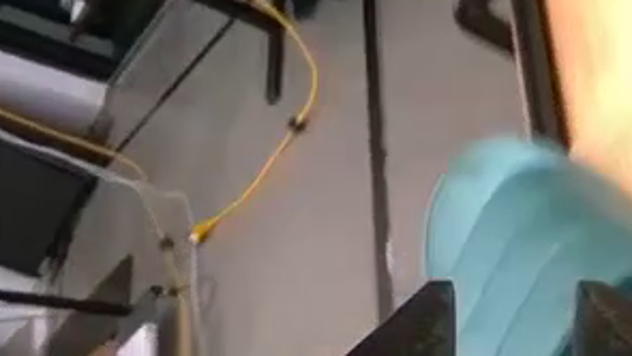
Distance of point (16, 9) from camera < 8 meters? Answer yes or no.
Yes
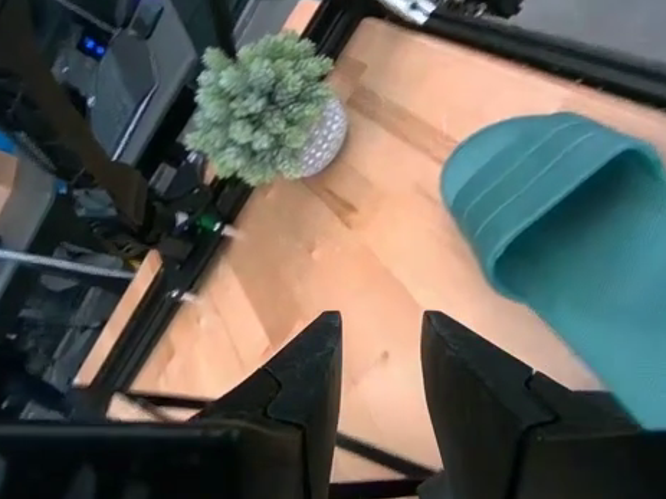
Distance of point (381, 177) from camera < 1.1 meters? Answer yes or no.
Yes
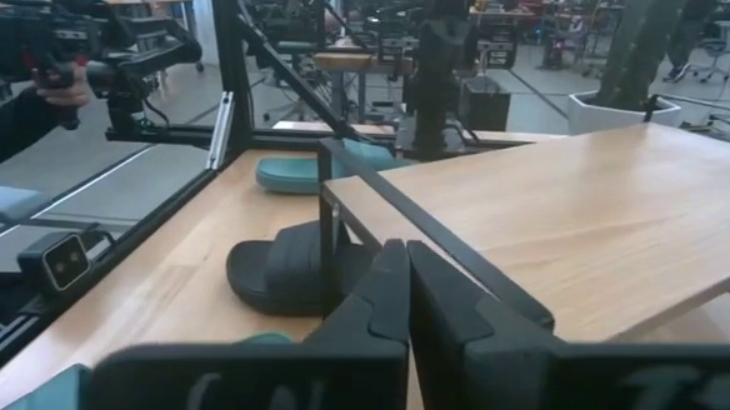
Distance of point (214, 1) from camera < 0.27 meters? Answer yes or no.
No
